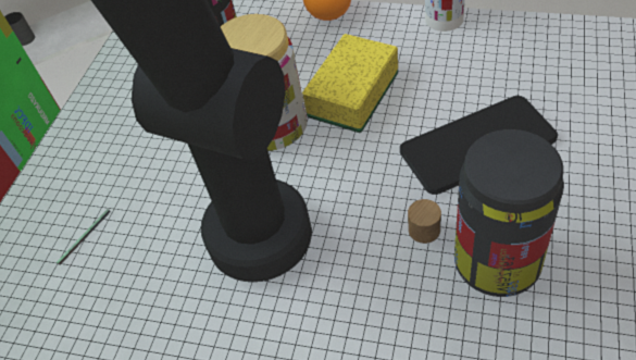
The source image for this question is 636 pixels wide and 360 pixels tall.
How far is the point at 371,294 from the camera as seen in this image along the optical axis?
587 millimetres

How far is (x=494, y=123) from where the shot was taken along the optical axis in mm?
683

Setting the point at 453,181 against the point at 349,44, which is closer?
the point at 453,181

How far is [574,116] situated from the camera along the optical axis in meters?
0.685

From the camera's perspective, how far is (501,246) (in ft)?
1.648

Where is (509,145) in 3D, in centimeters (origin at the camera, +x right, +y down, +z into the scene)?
(14.5, -2.6, 49.5)

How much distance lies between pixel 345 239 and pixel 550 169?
0.715 ft

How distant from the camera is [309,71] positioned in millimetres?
779

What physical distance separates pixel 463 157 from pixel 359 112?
0.380ft

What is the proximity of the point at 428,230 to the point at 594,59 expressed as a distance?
1.021 feet

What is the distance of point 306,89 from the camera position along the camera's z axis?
0.703m

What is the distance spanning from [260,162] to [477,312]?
0.739 feet

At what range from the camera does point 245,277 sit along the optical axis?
60.2cm

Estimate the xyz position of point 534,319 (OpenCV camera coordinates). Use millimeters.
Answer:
(183, 118, 552)

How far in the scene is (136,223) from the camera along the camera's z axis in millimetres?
670

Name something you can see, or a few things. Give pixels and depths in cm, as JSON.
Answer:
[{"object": "sponge", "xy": [351, 83], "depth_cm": 70.1}, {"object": "cylinder", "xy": [424, 221], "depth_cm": 59.3}, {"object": "phone", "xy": [454, 137], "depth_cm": 67.7}]
